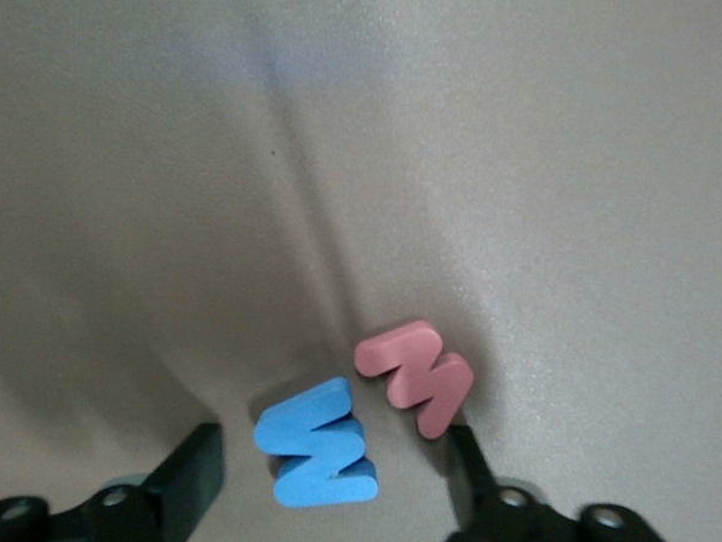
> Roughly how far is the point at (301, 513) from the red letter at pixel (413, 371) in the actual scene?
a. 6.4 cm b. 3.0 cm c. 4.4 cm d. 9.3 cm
a
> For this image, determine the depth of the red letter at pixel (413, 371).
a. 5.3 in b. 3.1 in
a
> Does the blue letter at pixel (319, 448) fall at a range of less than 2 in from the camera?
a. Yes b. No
b
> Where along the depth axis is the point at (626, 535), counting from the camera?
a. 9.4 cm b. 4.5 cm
a
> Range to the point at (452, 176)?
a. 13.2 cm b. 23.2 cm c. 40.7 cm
a
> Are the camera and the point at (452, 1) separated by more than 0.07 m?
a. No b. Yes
b
